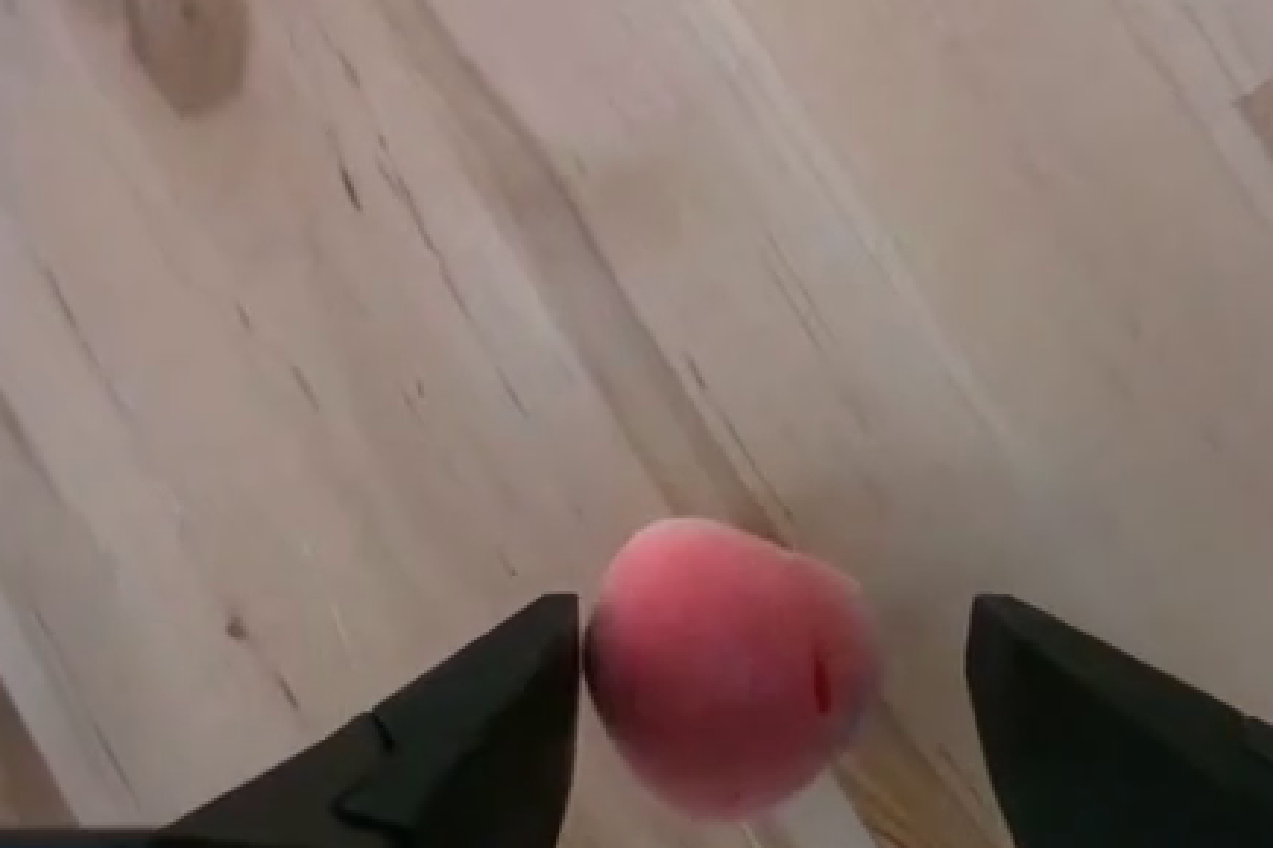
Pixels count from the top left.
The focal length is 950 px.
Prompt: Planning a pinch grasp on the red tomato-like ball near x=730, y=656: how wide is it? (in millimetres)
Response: 31 mm.

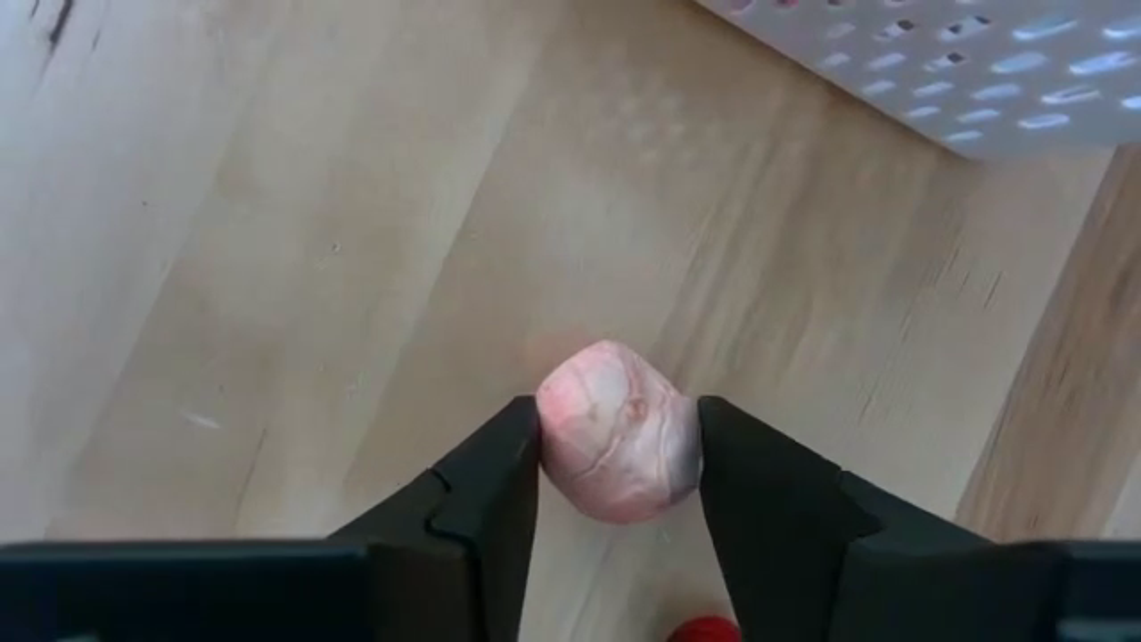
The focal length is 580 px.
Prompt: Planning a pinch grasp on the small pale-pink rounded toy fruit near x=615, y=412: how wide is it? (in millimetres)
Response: 31 mm.

